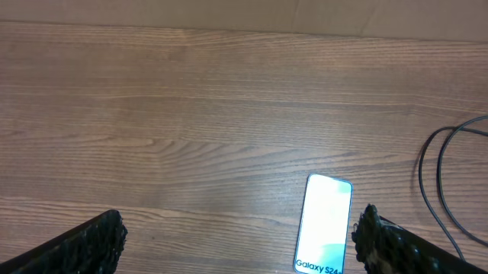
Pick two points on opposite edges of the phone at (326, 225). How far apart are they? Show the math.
Actual size: about 7.4 cm
Edge pixels: (300, 222), (347, 228)
Size in pixels = sqrt((347 - 300)^2 + (228 - 222)^2) = 47 px
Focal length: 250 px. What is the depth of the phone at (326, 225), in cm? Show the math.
Distance = focal length * actual size / size in pixels = 250 * 7.4 / 47 = 39.4 cm
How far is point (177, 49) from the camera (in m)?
0.52
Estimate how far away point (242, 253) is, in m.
0.40
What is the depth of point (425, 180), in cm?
42.9
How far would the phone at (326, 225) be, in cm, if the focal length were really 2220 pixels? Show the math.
Distance = focal length * actual size / size in pixels = 2220 * 7.4 / 47 = 349.5 cm
